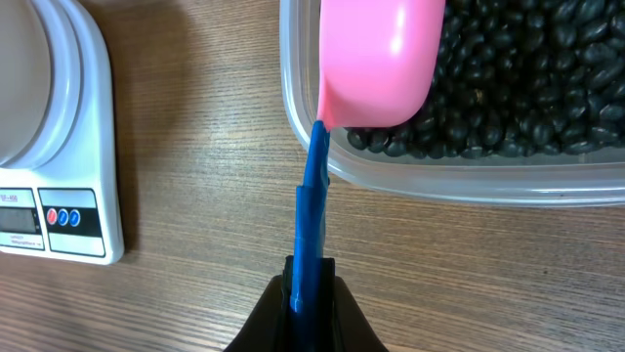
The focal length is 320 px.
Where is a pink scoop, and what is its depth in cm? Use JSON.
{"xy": [378, 33], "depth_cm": 10.6}
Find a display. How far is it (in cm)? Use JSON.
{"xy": [16, 218], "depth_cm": 27.4}
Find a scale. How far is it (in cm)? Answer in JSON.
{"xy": [60, 203], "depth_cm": 25.0}
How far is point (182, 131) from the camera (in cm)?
23.1
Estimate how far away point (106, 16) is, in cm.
25.1
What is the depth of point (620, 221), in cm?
14.8
